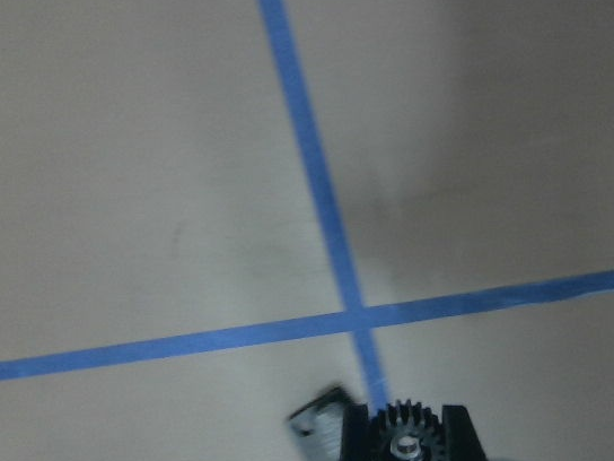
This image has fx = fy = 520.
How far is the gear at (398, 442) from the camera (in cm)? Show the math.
Physical size ≈ 1.9 cm
Endpoints: (371, 444), (442, 441)
Size in pixels = √((442 - 371)² + (444 - 441)²) = 71 px
Depth = focal length · physical size / size in pixels = 520 · 1.9 / 71 = 13.9 cm
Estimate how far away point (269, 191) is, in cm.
22.4
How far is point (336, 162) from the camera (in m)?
0.218
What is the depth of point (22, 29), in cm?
21.4
